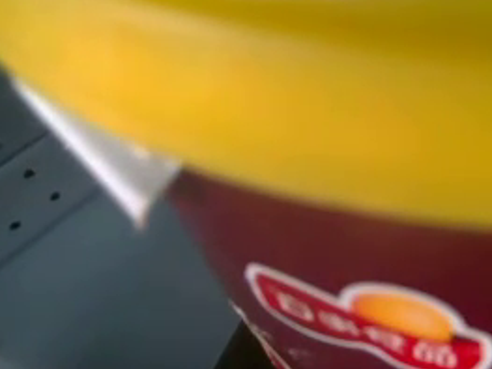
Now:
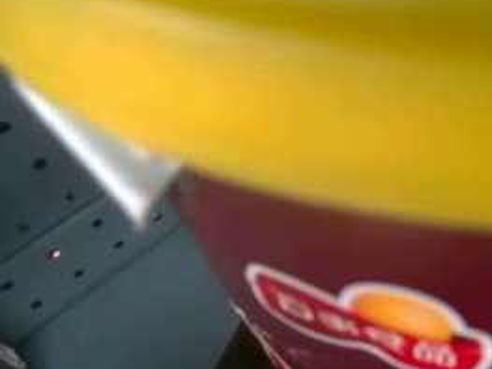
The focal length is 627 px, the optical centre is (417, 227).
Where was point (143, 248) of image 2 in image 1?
[79, 200]
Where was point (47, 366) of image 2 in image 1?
out of view
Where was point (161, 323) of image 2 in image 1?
[103, 271]
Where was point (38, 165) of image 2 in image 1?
out of view
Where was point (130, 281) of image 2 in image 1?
[69, 234]
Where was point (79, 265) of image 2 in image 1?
[14, 216]
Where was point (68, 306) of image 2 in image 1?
[6, 260]
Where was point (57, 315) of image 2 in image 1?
out of view
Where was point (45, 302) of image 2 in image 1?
out of view
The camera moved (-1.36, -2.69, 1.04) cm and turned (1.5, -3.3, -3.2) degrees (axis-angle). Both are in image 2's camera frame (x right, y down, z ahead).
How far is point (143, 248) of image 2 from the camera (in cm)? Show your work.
Match in image 1: (79, 200)
Lens distortion: small
With the camera's turn undone = (79, 200) rotated by (-1.5, 3.3, 3.2) degrees = (126, 200)
Disparity in y = 200 - 248 = -48 px
Pixels from centre = 200 - 227 = -27 px
Depth = (focal length · move down - pixels from centre · move ahead) / disparity = (627 · (-2.69) - (-27) · 1.04) / (-48) = (-1686.63 - (-28.08)) / (-48) = -1658.55 / (-48) = 34.6 cm
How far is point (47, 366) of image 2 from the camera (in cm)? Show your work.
Match in image 1: out of view, so can't triangulate
Estimated depth ≈ 31.8 cm
